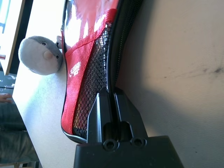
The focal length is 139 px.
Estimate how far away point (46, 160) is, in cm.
27.1
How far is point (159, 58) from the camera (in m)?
0.123
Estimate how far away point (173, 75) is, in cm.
11.3
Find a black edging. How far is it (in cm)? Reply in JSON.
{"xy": [113, 70], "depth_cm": 12.3}
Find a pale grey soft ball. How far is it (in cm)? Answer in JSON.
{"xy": [40, 56], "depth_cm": 25.0}
